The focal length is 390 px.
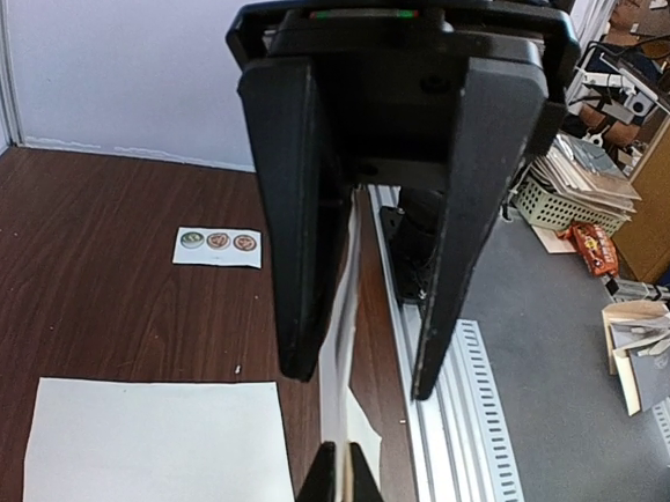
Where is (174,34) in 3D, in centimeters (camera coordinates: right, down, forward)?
(-25.6, -34.6, 52.1)

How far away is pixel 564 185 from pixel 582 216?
0.457ft

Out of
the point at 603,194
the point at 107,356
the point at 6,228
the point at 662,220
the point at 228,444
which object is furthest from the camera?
the point at 662,220

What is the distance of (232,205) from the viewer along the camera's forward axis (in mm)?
569

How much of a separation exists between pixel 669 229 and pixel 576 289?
7.280 feet

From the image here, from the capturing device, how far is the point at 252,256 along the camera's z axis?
1.659ft

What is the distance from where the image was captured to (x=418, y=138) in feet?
0.391

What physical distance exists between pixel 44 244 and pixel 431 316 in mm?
538

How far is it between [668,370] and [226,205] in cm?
81.7

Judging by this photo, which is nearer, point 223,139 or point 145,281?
point 145,281

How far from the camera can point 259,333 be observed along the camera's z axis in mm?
427

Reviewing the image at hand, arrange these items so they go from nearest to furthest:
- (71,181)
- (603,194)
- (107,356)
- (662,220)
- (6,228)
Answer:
(107,356) → (6,228) → (71,181) → (603,194) → (662,220)

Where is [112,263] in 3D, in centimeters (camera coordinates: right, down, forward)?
(-28.1, 1.5, 44.0)

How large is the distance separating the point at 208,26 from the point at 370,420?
59.5cm

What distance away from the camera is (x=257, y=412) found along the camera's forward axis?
35.9 cm

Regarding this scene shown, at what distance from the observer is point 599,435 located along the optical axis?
0.411 metres

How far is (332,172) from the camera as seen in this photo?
11.0cm

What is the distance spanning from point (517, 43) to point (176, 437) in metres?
0.382

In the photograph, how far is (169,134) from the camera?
642mm

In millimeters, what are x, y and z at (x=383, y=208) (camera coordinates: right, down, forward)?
(80, -70, 640)

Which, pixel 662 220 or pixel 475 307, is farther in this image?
pixel 662 220

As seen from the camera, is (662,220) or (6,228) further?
(662,220)

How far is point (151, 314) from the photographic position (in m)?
0.406
